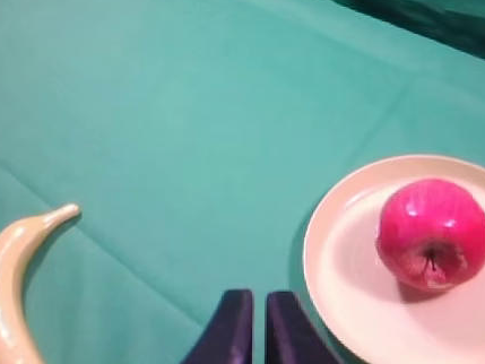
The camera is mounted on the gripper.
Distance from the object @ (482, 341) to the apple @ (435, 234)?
9.3 cm

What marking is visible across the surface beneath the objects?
Faint, straight crease lines run diagonally across the surface.

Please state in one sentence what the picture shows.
The picture shows a red apple on a pale pinkish plate and a pale yellow banana at the left, on a teal cloth-like surface, with dark gripper fingers at the bottom edge.

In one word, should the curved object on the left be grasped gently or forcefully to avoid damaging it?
Gently

